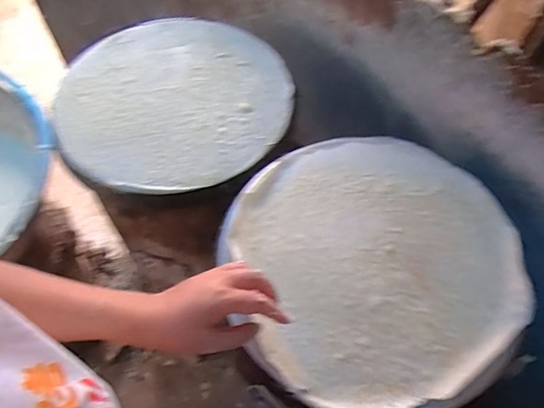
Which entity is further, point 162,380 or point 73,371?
point 162,380

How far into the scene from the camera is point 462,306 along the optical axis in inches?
19.99

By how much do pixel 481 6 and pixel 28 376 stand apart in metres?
0.793

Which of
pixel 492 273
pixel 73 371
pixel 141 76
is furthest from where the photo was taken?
pixel 141 76

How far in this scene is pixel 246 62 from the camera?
740 millimetres

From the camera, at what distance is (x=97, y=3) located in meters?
1.061

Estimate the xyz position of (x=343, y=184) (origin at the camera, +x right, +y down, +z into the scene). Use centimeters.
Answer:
(10.0, -2.7, 60.3)

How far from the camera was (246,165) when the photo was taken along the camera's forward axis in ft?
2.097

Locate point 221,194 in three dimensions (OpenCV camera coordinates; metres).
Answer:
(-0.074, -0.013, 0.633)

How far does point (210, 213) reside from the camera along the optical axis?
673mm

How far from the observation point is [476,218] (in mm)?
567

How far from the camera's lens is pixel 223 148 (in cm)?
64.7

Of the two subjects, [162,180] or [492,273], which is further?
[162,180]

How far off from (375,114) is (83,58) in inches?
21.84

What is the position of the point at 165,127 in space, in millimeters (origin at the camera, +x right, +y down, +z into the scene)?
(-164, -118, 670)

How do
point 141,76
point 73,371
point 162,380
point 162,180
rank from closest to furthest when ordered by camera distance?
1. point 73,371
2. point 162,180
3. point 141,76
4. point 162,380

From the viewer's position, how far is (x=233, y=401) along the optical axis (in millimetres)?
1267

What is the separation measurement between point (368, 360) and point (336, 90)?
603 mm

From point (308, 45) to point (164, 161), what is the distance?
44.2cm

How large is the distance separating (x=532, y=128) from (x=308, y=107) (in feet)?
1.630

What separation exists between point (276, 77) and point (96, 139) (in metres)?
0.302

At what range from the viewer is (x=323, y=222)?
0.568 m

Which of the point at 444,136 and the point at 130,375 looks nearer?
the point at 444,136
